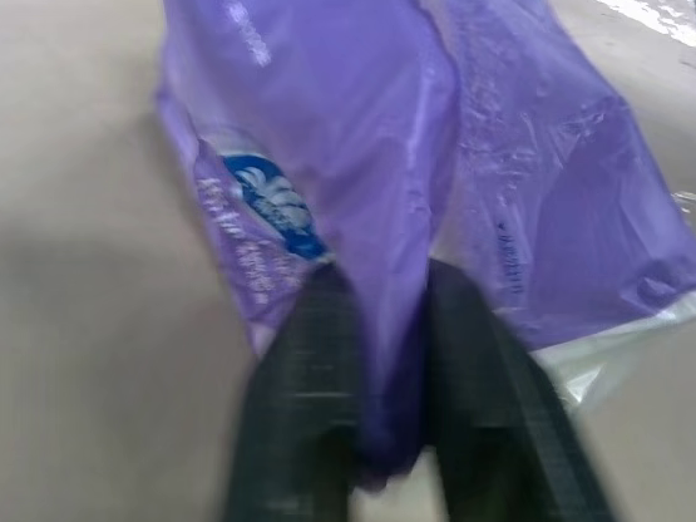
The surface at [400, 362] appears at a camera distance of 7 centimeters.
As the crow flies, the surface at [602, 483] to the surface at [399, 148] is 5 centimeters.
The distance from the camera to the surface at [581, 156] is 11 centimeters.
The Euclidean distance from the surface at [581, 156] to the surface at [85, 103] measures 14 centimeters.
The distance of the surface at [675, 234] from the surface at [400, 362] is about 7 centimeters.
